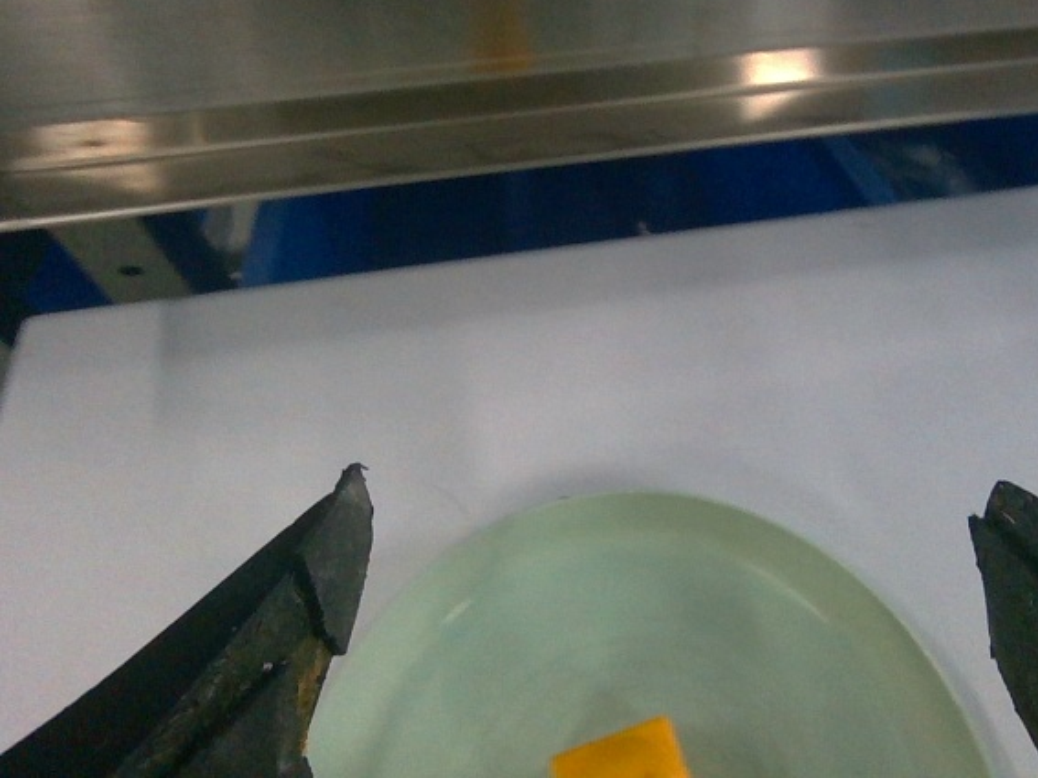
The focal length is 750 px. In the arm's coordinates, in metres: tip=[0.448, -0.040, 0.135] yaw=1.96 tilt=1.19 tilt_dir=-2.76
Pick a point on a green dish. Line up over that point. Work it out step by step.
Green dish: at (588, 617)
Where the gripper would land: (639, 729)
Error right in the image ≈ -0.013 m
Error up in the image ≈ 0.030 m
Image right, in the arm's axes = (cos(yaw), sin(yaw)) = (cos(1.96), sin(1.96)) = (-0.379, 0.925)
Image up, in the arm's axes = (-sin(yaw), cos(yaw)) = (-0.925, -0.379)
Move = error right × image right + error up × image up = -0.013 × (-0.379, 0.925) + 0.030 × (-0.925, -0.379) = (-0.023, -0.023) m
New position = tip + move = (0.448, -0.040) + (-0.023, -0.023) = (0.425, -0.063) m
Distance to move = √((-0.023)² + (-0.023)²) = 0.033 m
Lined up before moving (within 0.02 m)? 0.033 ≥ 0.02, so no
